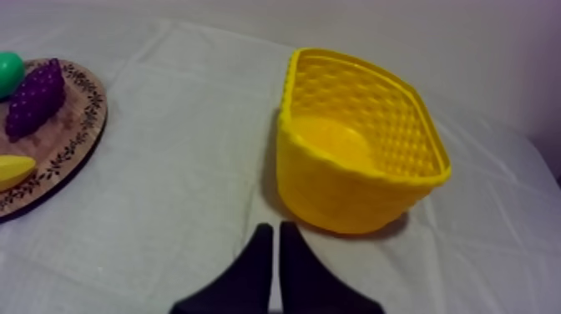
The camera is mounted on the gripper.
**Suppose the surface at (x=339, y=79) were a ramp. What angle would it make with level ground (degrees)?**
86 degrees

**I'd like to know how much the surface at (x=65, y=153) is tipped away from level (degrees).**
6 degrees

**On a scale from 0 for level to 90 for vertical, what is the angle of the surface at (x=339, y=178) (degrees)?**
82 degrees

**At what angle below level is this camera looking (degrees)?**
43 degrees

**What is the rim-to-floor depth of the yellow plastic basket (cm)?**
10.3 centimeters

